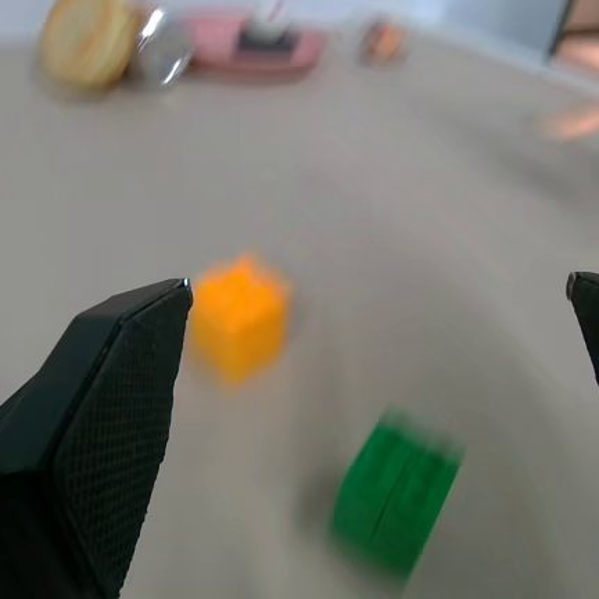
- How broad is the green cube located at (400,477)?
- about 2.9 centimeters
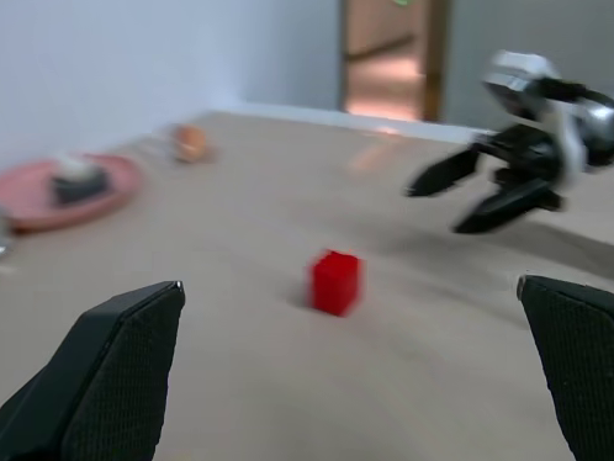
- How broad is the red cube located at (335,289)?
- about 4.0 centimeters
